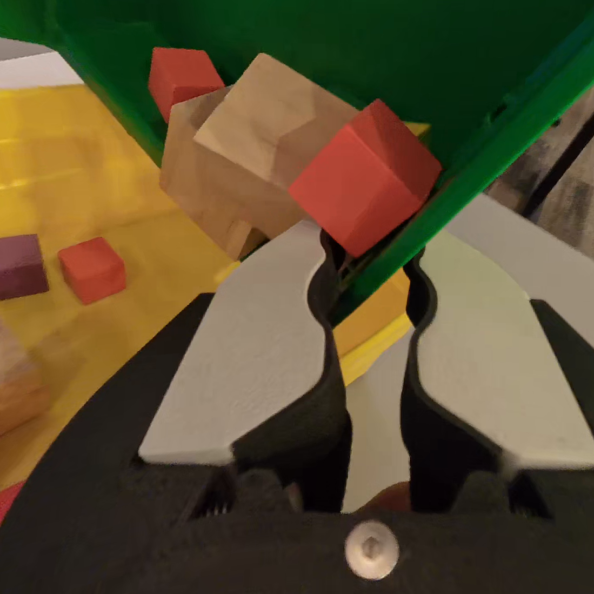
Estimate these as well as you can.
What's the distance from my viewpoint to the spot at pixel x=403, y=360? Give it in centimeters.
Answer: Estimated at 30.9 cm.
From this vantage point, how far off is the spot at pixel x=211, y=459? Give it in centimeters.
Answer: 6.8 cm or so.
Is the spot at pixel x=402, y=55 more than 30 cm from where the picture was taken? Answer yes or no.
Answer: No.
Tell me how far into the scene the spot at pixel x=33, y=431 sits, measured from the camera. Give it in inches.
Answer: It's about 9.7 in away.
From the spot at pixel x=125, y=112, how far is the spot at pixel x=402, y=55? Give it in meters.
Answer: 0.119 m
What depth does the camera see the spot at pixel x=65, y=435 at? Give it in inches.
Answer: Estimated at 2.9 in.
